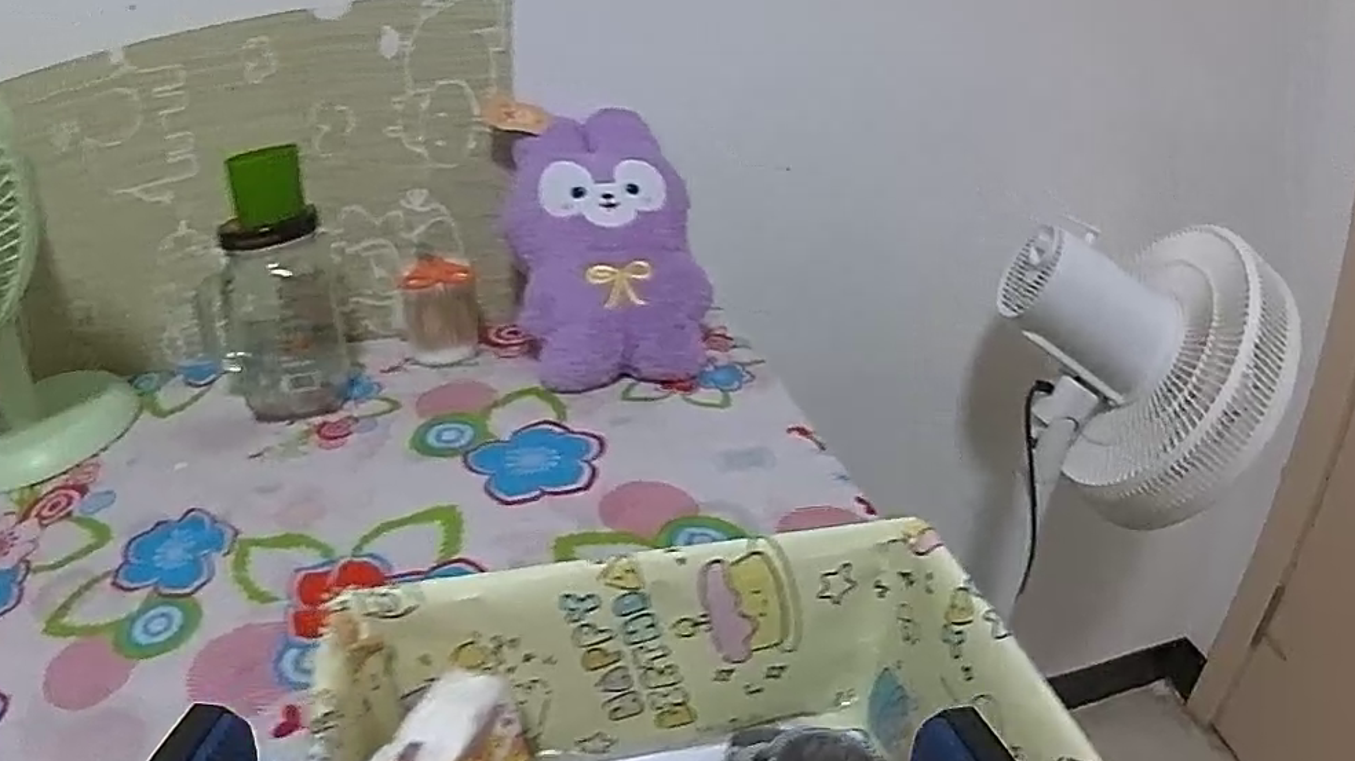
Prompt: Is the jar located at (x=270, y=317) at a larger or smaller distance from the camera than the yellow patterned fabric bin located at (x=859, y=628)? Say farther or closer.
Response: Farther

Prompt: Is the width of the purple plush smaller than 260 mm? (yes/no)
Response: Yes

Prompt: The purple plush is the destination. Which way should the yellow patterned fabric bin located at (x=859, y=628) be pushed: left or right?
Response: Left

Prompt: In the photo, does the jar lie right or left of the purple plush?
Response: Left

